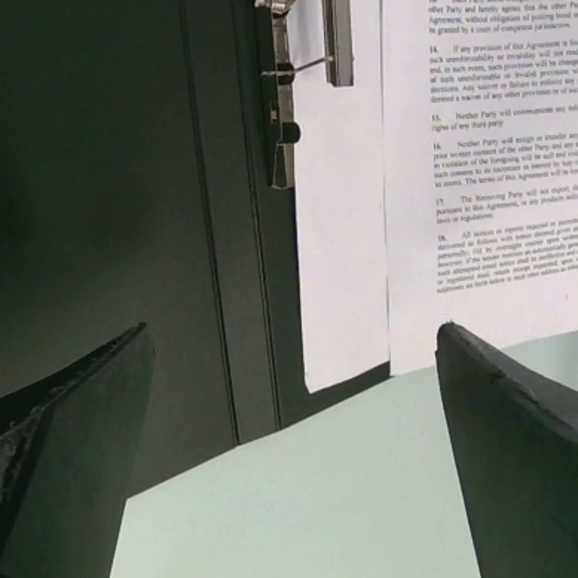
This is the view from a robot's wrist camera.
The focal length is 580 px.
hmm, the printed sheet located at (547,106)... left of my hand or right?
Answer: right
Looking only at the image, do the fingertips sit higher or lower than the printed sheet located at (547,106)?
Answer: lower
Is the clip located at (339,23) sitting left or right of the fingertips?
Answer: right
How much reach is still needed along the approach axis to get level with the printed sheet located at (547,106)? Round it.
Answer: 16 centimetres
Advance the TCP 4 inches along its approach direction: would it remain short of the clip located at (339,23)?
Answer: yes
